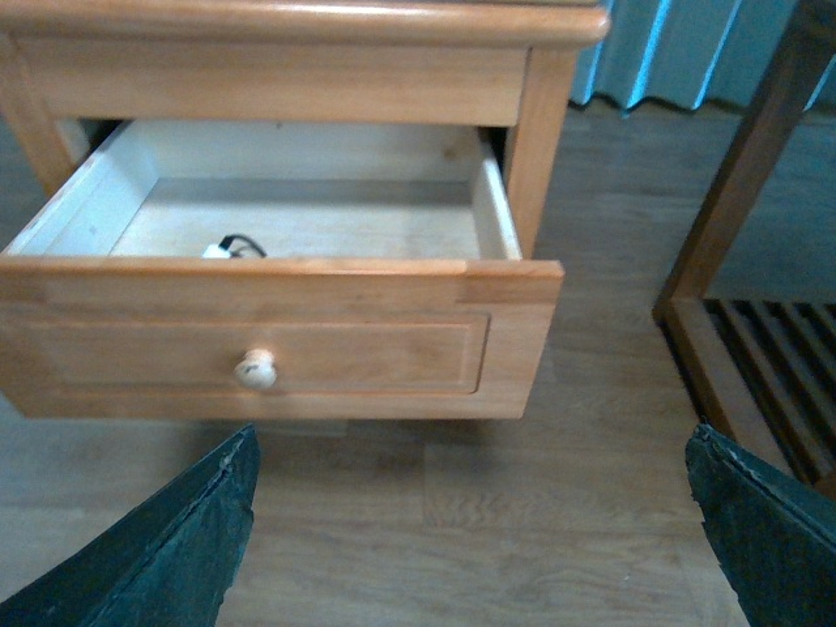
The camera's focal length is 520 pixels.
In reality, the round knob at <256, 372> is 2 centimeters wide.
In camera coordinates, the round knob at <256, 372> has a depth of 32 centimeters.
